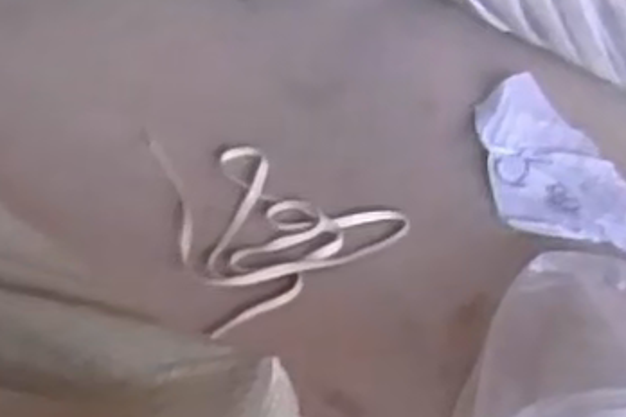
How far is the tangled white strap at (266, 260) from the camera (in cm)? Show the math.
Endpoints: (176, 229), (409, 229)
Actual span ≈ 18.6 cm
Span in the image = 409 − 176 = 233 px
Focal length ≈ 1220 px
Depth = focal length × actual span / span in the image = 1220 × 18.6 / 233 = 97.4 cm
